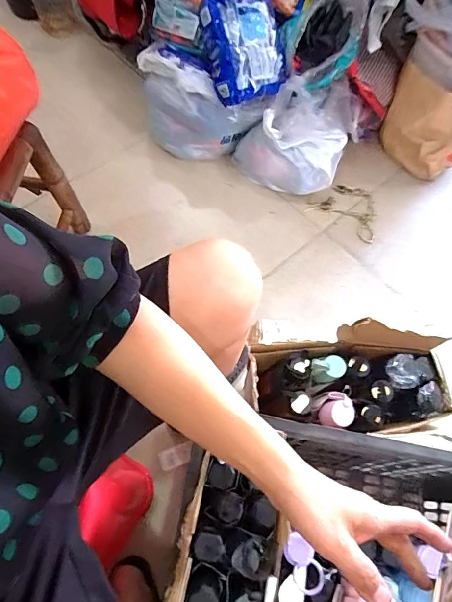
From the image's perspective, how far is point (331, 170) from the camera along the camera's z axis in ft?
3.312

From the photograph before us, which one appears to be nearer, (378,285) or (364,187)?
(378,285)

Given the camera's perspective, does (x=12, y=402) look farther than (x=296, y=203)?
No

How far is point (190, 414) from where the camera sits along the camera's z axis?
316 mm

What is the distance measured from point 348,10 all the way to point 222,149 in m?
0.438

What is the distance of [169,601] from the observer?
1.433 ft

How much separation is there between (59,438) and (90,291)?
15.1 centimetres

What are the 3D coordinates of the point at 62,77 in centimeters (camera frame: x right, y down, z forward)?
(-54.0, -74.1, 127.9)

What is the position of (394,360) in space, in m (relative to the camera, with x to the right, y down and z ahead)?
(0.281, 0.100, 0.611)

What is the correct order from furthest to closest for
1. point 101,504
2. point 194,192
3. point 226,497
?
1. point 194,192
2. point 101,504
3. point 226,497

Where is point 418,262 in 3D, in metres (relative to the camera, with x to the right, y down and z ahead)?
(0.533, -0.104, 1.030)

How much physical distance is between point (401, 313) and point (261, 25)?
2.525ft

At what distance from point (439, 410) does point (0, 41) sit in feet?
2.863

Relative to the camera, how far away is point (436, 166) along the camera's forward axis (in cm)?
112.7

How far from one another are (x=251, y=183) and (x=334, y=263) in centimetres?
34.8

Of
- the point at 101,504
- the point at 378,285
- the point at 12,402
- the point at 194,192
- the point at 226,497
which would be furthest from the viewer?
the point at 194,192

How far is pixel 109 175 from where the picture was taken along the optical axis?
112.6 cm

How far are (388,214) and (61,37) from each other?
124.5 centimetres

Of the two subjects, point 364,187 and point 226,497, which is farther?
point 364,187

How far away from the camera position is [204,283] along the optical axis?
451 millimetres

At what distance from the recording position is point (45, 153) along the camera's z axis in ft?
2.501

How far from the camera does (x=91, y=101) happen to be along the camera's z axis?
1235 mm

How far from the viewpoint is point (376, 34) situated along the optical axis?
99.9 centimetres
